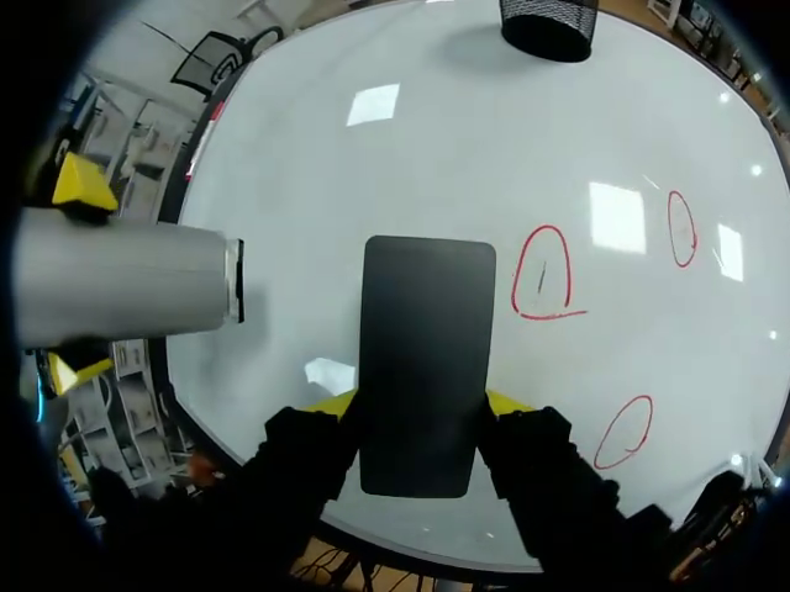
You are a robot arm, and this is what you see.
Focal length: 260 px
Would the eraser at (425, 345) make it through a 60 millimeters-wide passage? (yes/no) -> Yes.
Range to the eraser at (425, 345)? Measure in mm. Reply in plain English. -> About 86 millimeters.
